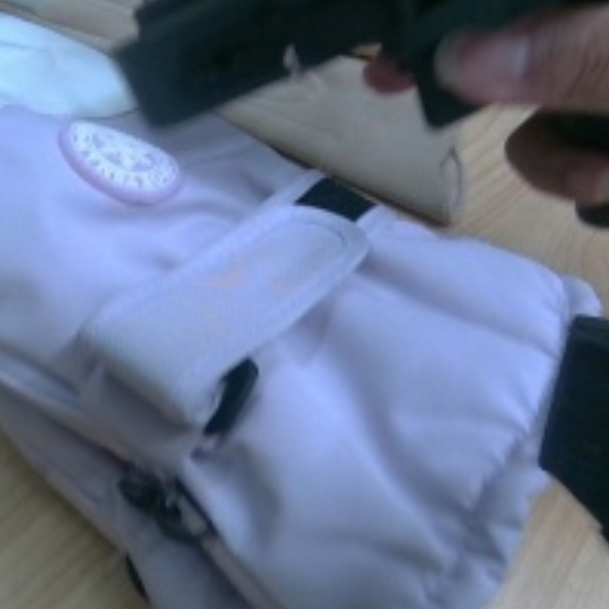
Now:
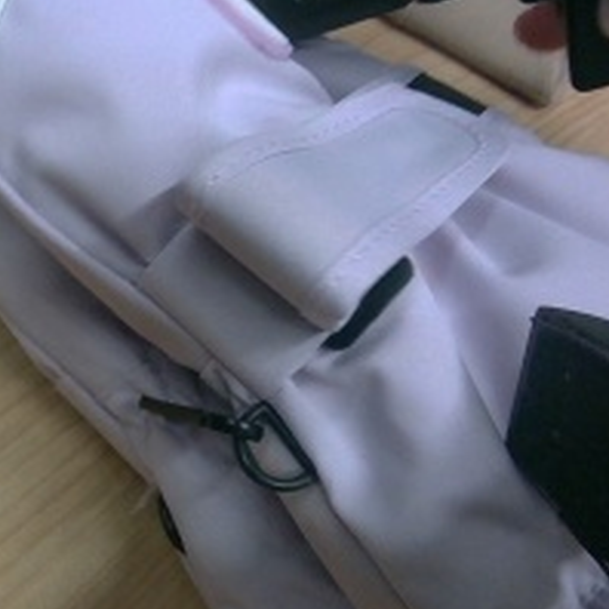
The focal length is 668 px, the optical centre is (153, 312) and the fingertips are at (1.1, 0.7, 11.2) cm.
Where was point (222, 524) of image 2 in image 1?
[173, 574]
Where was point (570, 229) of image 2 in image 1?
[433, 309]
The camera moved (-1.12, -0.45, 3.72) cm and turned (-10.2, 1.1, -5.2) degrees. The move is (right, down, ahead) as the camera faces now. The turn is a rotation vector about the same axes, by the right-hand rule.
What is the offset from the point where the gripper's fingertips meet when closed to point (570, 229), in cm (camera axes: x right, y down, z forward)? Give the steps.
Match in image 1: (433, 309)
Lens distortion: small
With the camera's turn undone = (433, 309) rotated by (10.2, -1.1, 5.2) degrees = (426, 215)
Shift in x = 426 − 570 = -144 px
Pixels from centre = 426 − 153 = 273 px
Depth = (focal length × move right − pixels from centre × move ahead) ÷ shift = (668 × (-1.12) − 273 × 3.72) ÷ (-144) = (-748.16 − 1015.56) ÷ (-144) = -1763.72 ÷ (-144) = 12.2 cm
Right of the camera = (x − centre x) × depth ÷ focal length = (570 − 153) × 12.2 ÷ 668 = 7.6 cm
Down from the camera = (y − centre y) × depth ÷ focal length = (229 − 312) × 12.2 ÷ 668 = -1.5 cm
From the fingertips = (right, down, depth) − fingertips = (7.6, -1.5, 12.2) − (1.1, 0.7, 11.2) = (6.5, -2.2, 1.0) cm
Is that point where the fingertips would close? no
